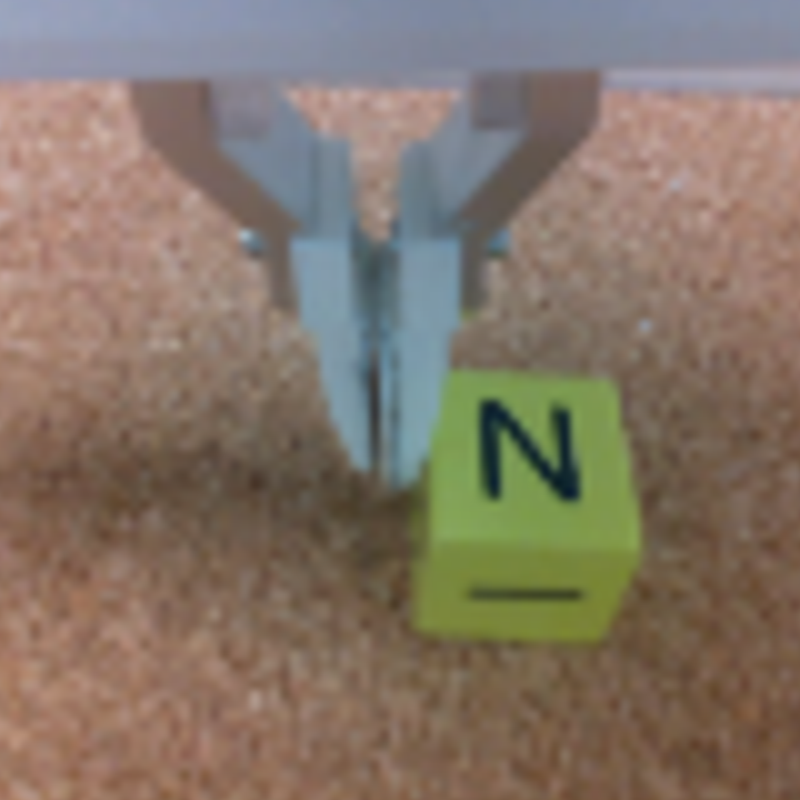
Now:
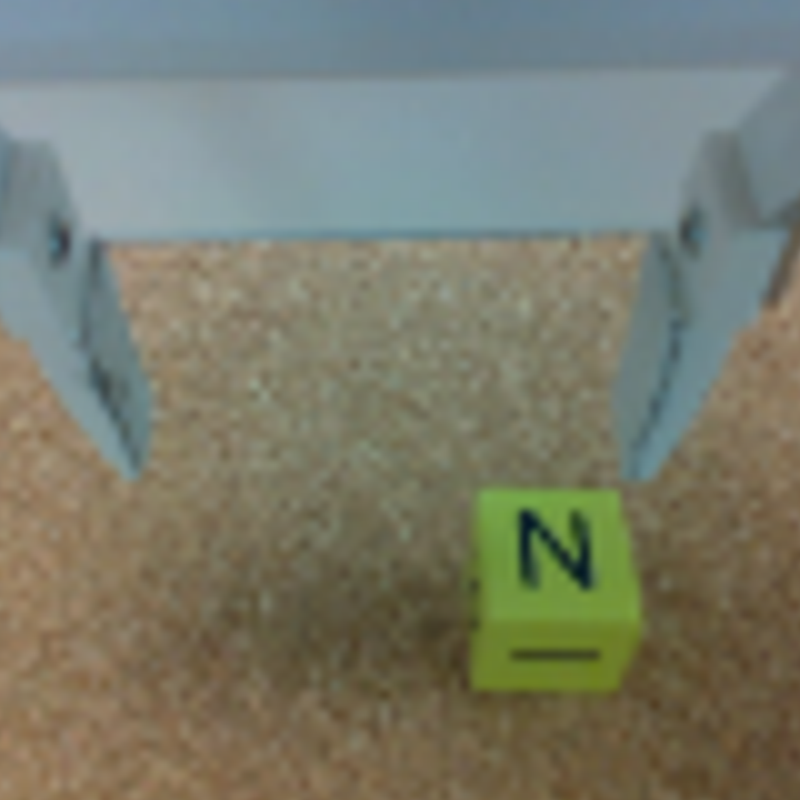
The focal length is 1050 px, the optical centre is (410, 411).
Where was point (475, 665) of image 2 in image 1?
[419, 603]
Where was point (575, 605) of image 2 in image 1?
[552, 526]
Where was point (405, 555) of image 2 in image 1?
[337, 462]
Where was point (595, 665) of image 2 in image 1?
[576, 605]
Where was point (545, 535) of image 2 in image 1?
[516, 433]
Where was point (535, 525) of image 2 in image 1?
[504, 420]
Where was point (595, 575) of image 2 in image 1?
[580, 489]
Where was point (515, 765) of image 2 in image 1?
[466, 734]
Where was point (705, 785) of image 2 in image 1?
[715, 768]
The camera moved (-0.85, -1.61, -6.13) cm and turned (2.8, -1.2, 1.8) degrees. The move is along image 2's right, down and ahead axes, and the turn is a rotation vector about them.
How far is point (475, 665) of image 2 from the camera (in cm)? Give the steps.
In image 1: (419, 603)
Lens distortion: small
Without the rotation = (419, 603) rotated by (-2.8, 1.2, -1.8) degrees = (448, 656)
Parallax in x = 448 − 475 = -27 px
Pixels from centre = 448 − 410 = 38 px
Depth = (focal length × move right − pixels from centre × move ahead) ÷ parallax = (1050 × (-0.85) − 38 × (-6.13)) ÷ (-27) = (-892.5 − (-232.94)) ÷ (-27) = -659.56 ÷ (-27) = 24.4 cm
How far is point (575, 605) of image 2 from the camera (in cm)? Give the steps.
In image 1: (552, 526)
Lens distortion: small
Without the rotation = (552, 526) rotated by (-2.8, 1.2, -1.8) degrees = (580, 574)
Parallax in y = 574 − 605 = -31 px
Pixels from centre = 574 − 411 = 163 px
Depth = (focal length × move down − pixels from centre × move ahead) ÷ parallax = (1050 × (-1.61) − 163 × (-6.13)) ÷ (-31) = (-1690.5 − (-999.19)) ÷ (-31) = -691.31 ÷ (-31) = 22.3 cm
